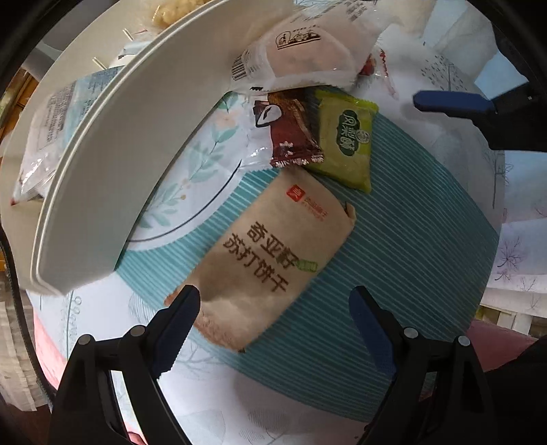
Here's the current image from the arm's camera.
the brown cracker packet at pixel (289, 233) measured width	2.3 in
range the green packet at pixel (346, 118) to the brown cracker packet at pixel (289, 233)	3.5 in
